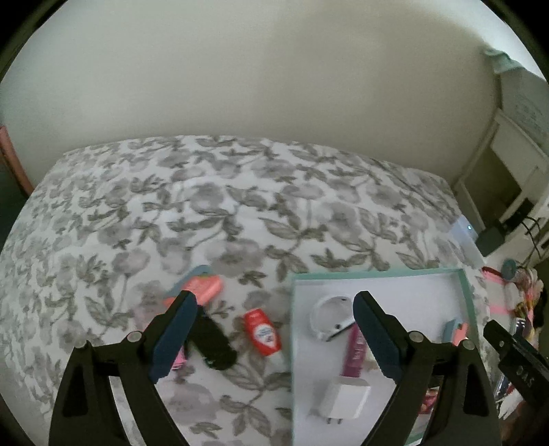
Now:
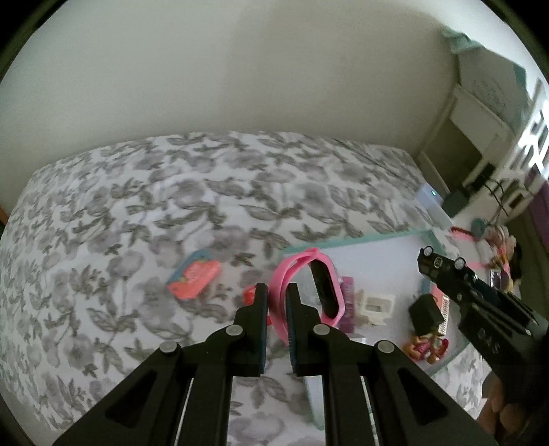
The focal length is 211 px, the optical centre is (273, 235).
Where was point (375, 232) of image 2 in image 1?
[403, 266]
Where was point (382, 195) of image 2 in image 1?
[415, 225]
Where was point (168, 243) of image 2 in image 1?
[177, 248]
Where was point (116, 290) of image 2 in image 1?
[116, 285]
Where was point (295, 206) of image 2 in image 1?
[320, 227]
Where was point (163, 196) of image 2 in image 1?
[181, 197]
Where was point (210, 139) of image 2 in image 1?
[240, 144]
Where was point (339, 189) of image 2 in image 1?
[369, 214]
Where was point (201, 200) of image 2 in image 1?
[219, 207]
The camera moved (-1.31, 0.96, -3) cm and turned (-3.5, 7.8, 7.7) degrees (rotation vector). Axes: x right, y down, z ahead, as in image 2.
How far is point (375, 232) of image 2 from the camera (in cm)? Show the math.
In image 1: (403, 266)
Lens distortion: too large to triangulate
Depth by eye ≈ 32.9 cm
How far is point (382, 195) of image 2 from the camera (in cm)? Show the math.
In image 1: (415, 225)
Lens distortion: too large to triangulate
Depth by eye ≈ 37.5 cm
